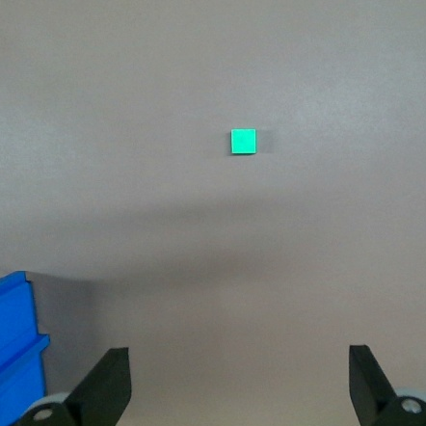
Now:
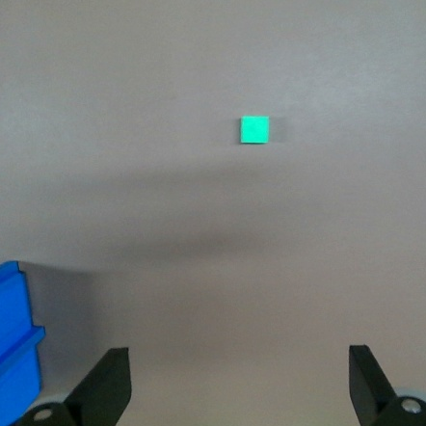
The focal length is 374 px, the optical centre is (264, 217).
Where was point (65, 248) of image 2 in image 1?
[69, 257]
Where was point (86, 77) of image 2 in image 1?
[89, 98]
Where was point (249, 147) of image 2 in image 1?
[239, 159]
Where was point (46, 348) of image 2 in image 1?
[51, 356]
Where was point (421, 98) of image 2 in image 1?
[397, 109]
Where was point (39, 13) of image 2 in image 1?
[47, 43]
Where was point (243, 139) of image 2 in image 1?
[233, 150]
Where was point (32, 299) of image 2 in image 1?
[37, 307]
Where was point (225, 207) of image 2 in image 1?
[218, 215]
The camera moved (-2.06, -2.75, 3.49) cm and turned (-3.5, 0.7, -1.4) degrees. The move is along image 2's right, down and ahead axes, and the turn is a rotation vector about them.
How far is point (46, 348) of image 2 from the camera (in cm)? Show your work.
Same point in image 1: (51, 356)
Lens distortion: small
Without the rotation = (51, 356) rotated by (3.5, -0.7, 1.4) degrees = (46, 326)
Parallax in y = 326 − 348 = -22 px
Pixels from centre = 326 − 217 = 109 px
Depth = (focal length × move down − pixels from centre × move ahead) / parallax = (374 × (-2.75) − 109 × 3.49) / (-22) = (-1028.5 − 380.41) / (-22) = -1408.91 / (-22) = 64.0 cm
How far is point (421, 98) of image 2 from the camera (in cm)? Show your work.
Same point in image 1: (397, 109)
Lens distortion: small
Without the rotation = (397, 109) rotated by (3.5, -0.7, 1.4) degrees = (397, 88)
Parallax in x = 397 − 421 = -24 px
Pixels from centre = 397 − 264 = 133 px
Depth = (focal length × move right − pixels from centre × move ahead) / parallax = (374 × (-2.06) − 133 × 3.49) / (-24) = (-770.44 − 464.17) / (-24) = -1234.61 / (-24) = 51.4 cm
